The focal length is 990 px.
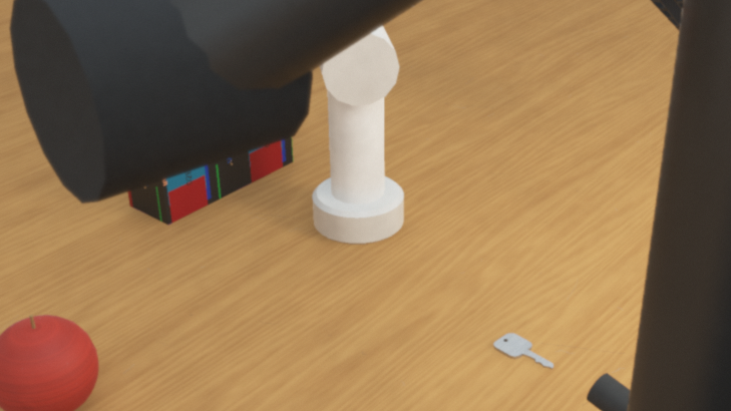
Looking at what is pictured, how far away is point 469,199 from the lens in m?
0.982

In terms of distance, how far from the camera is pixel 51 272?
878mm

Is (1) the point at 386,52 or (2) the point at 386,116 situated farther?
(2) the point at 386,116

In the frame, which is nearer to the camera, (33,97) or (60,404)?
(33,97)

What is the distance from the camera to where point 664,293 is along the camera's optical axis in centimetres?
31.4

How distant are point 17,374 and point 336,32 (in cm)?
49.6

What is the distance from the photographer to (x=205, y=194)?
972 mm

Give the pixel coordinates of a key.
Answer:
(518, 349)

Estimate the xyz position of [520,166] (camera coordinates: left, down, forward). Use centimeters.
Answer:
(-16.4, -4.1, 104.3)

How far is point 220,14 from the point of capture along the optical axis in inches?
9.72

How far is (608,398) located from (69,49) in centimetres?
46.6

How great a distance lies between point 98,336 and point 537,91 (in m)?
0.652

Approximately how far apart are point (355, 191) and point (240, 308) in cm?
15.6

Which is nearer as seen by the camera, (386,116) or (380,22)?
(380,22)

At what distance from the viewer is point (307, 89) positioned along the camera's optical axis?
0.893 ft

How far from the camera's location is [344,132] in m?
0.873

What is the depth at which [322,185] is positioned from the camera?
3.078ft

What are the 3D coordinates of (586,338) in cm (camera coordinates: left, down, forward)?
(-17.5, 10.5, 78.2)
